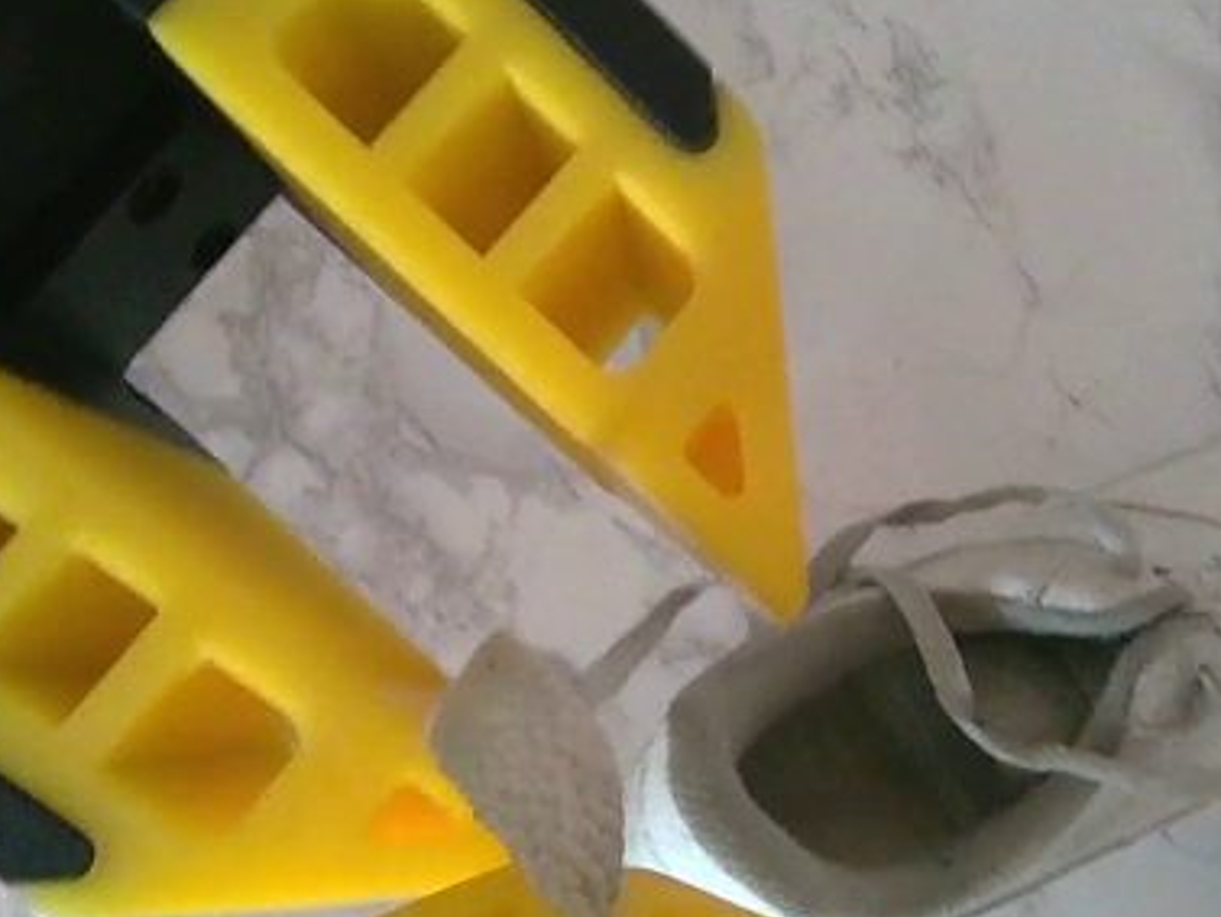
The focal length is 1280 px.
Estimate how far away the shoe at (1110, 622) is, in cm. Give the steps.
Physical size ≈ 7.2 cm
Opposite edges: (1067, 496), (1178, 818)
Apparent size = sqrt((1178 - 1067)^2 + (818 - 496)^2) = 341 px
Distance from the camera = focal length * physical size / apparent size = 1280 * 7.2 / 341 = 27.0 cm
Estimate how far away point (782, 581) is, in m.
0.095
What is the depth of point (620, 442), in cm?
9.0
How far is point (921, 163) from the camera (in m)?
0.441
